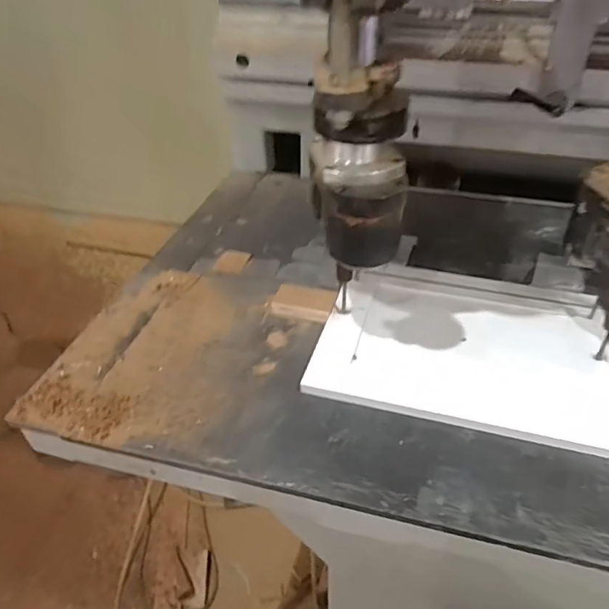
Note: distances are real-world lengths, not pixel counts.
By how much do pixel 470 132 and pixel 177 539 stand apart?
1.02 meters

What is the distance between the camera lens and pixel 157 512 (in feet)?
3.94

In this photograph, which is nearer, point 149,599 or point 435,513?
point 435,513

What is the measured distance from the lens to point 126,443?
0.46 meters

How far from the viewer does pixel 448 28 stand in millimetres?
677

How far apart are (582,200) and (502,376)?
179 mm

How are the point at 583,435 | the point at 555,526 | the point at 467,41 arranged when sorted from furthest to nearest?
1. the point at 467,41
2. the point at 583,435
3. the point at 555,526

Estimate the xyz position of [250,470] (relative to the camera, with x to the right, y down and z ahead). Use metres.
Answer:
(-0.045, 0.141, 0.438)

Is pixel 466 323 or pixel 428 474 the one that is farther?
pixel 466 323

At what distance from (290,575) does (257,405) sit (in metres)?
0.77

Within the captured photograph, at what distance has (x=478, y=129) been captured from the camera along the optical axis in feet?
2.36

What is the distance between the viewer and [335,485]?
419 mm

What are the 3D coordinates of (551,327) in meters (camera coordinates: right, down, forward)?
(0.263, 0.025, 0.540)

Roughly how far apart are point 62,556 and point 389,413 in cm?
99.9

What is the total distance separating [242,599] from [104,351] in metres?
0.76

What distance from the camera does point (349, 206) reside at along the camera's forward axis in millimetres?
441

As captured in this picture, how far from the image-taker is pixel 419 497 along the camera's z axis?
16.12 inches

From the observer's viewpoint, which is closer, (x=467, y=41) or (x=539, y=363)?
(x=539, y=363)

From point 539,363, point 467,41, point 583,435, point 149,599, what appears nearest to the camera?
point 583,435

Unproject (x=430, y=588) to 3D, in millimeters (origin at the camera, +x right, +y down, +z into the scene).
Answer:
(145, 325, 582)

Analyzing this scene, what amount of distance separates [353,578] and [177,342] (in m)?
0.35

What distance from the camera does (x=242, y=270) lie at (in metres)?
0.65

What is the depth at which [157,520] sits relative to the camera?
118.5 cm
